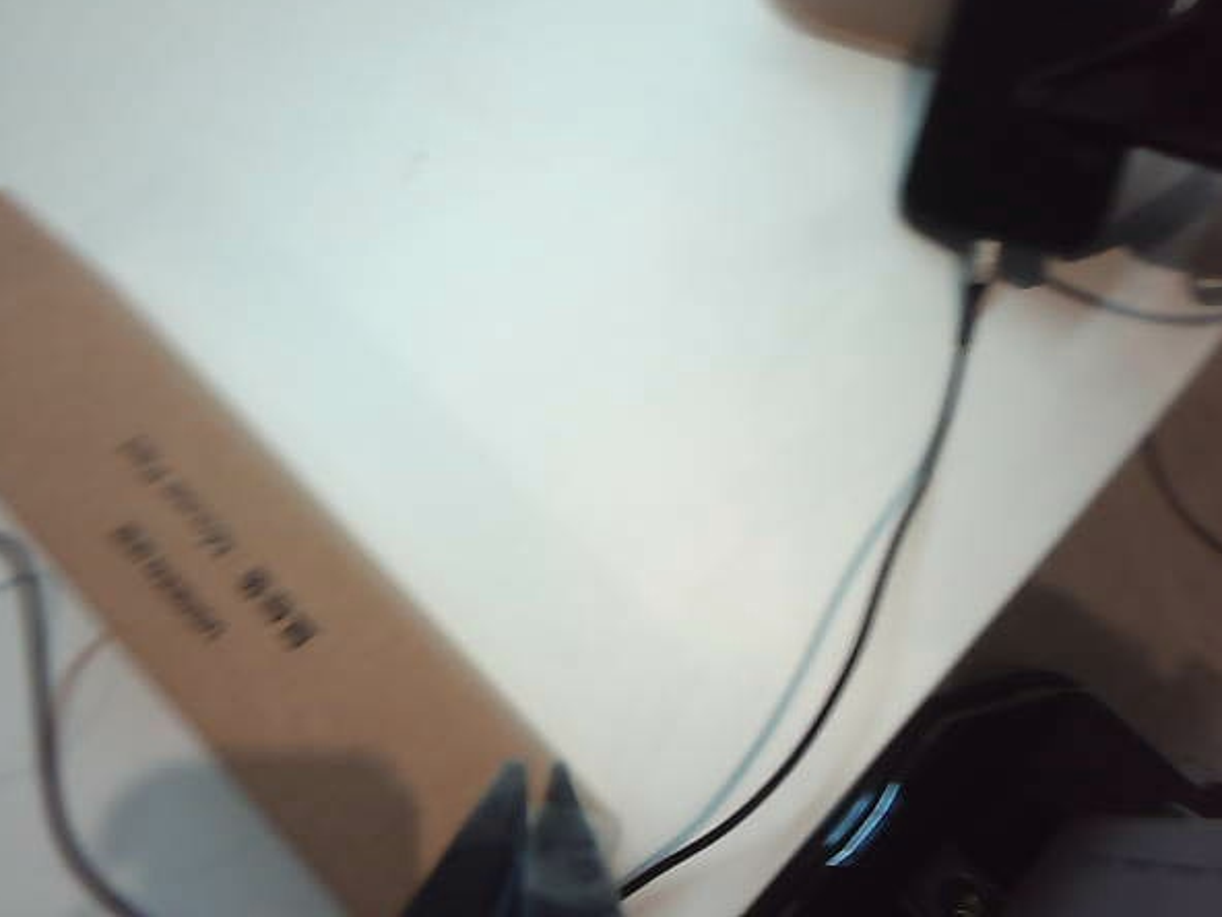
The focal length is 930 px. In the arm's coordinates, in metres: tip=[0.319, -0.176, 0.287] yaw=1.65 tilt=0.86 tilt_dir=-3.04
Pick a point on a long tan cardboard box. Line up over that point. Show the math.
Long tan cardboard box: pixel (337, 705)
Spot straight below the gripper: (610, 779)
Error right in the picture ≈ -0.079 m
Error up in the picture ≈ 0.019 m
Picture right, in the arm's axes = (cos(yaw), sin(yaw)) = (cos(1.65), sin(1.65)) = (-0.079, 0.997)
Picture up, in the arm's axes = (-sin(yaw), cos(yaw)) = (-0.997, -0.079)
Move = error right × picture right + error up × picture up = -0.079 × (-0.079, 0.997) + 0.019 × (-0.997, -0.079) = (-0.013, -0.080) m
Goal = tip + move = (0.319, -0.176) + (-0.013, -0.080) = (0.306, -0.256) m
Length of the move = √((-0.013)² + (-0.080)²) = 0.081 m
Lined up already (within 0.02 m)? 0.081 ≥ 0.02, so no
